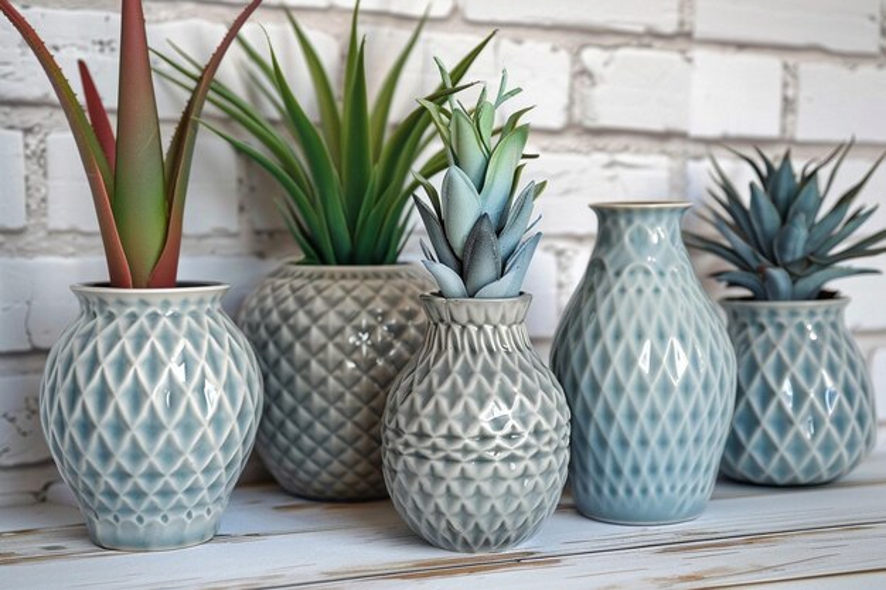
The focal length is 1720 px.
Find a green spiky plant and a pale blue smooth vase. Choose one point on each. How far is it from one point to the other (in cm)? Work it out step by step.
Green spiky plant: at (480, 200), depth ≈ 101.2 cm
Pale blue smooth vase: at (644, 372), depth ≈ 105.9 cm
Offset across the image ≈ 14.6 cm
Depth offset = 105.9 - 101.2 = 4.7 cm
Total distance = √(offset across the image² + depth offset²) = √(14.6² + 4.7²) = 15.3 cm
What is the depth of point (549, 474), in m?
1.015
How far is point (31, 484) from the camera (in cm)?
114.5
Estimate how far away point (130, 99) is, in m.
1.013
